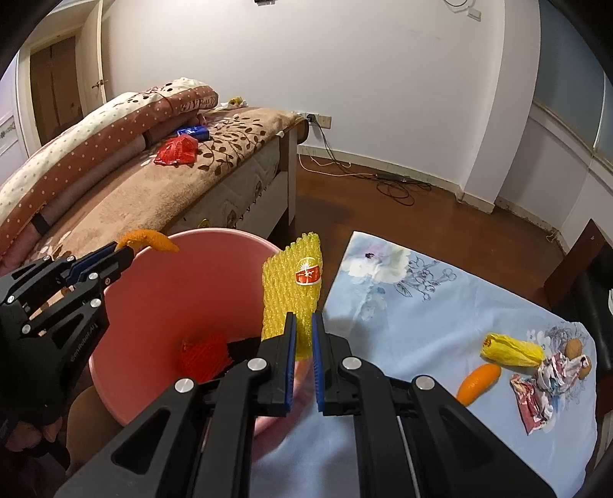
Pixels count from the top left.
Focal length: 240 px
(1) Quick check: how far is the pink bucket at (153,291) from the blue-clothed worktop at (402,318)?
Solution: 28.4 centimeters
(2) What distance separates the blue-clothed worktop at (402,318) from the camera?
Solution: 22.1 centimeters
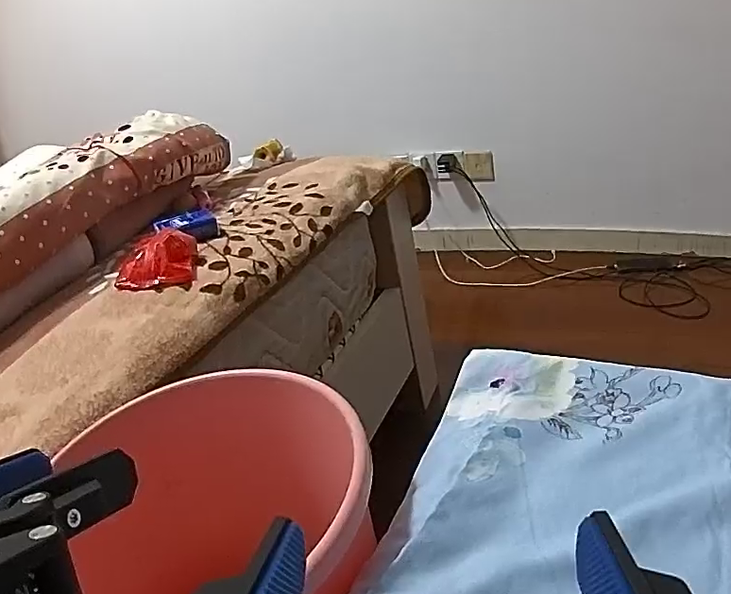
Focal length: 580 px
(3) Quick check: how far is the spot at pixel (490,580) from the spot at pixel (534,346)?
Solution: 112.0 centimeters
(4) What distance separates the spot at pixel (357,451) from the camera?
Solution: 27.7 centimeters
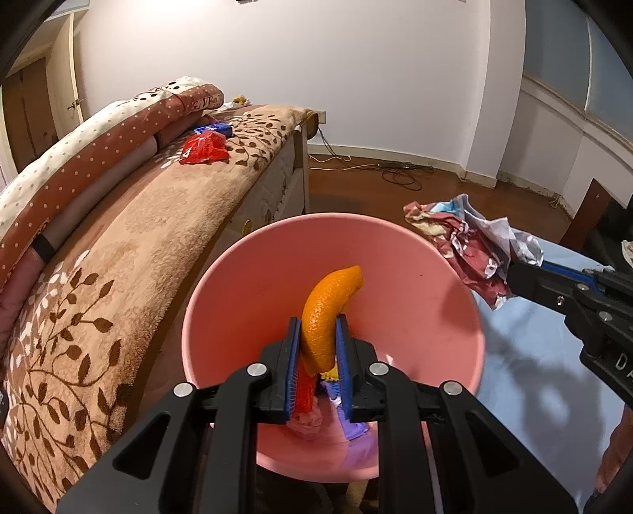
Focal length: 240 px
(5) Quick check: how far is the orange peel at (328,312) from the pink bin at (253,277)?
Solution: 13.0 centimeters
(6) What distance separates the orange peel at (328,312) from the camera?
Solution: 11.7 centimeters
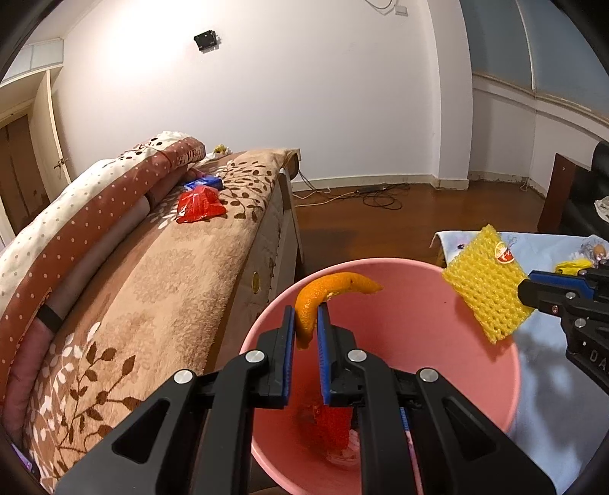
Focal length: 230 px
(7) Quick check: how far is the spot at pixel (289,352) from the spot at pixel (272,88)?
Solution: 161.3 centimeters
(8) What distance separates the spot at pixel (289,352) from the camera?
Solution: 8.6 centimeters
